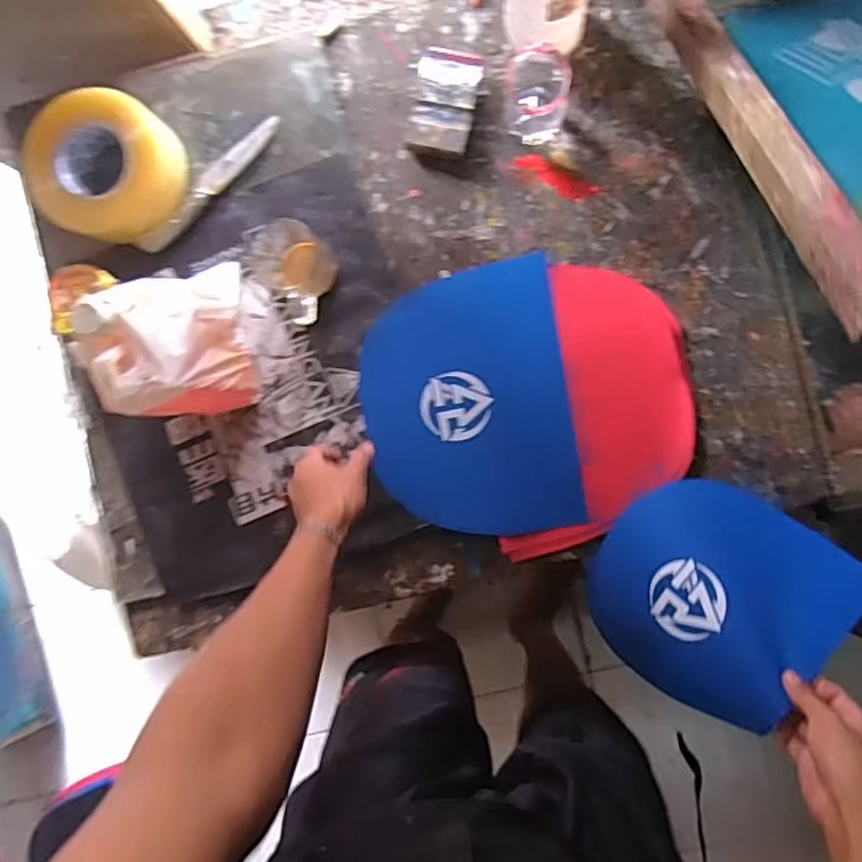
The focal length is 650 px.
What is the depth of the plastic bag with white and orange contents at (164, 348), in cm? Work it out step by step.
Edge pixels: (70, 338), (259, 338)
Actual size ~ 18.0 cm
Size in the image = 259 - 70 = 189 px
Distance = focal length * actual size / size in the image = 650 * 18.0 / 189 = 61.9 cm
